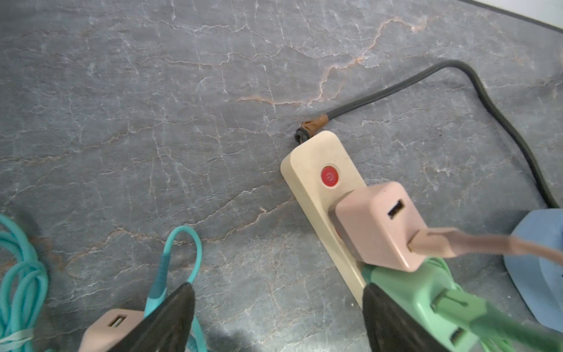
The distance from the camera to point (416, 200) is 19.9 cm.
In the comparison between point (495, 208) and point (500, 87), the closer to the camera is point (495, 208).
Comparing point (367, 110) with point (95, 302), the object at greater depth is point (367, 110).
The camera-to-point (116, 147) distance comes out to 14.5 cm.
